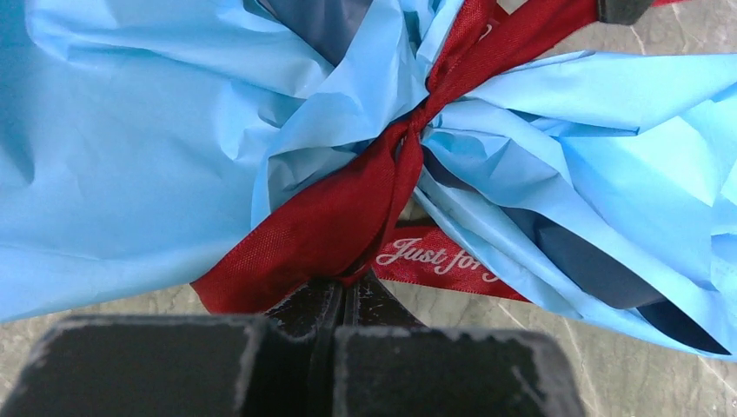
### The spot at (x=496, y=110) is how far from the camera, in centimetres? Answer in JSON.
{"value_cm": 12.1}

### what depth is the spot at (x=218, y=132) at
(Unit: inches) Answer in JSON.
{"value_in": 5.7}

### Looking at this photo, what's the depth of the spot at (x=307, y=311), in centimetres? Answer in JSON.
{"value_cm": 8.3}

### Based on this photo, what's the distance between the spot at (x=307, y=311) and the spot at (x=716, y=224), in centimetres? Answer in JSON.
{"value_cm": 17.5}

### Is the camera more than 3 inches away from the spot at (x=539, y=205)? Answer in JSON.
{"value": true}

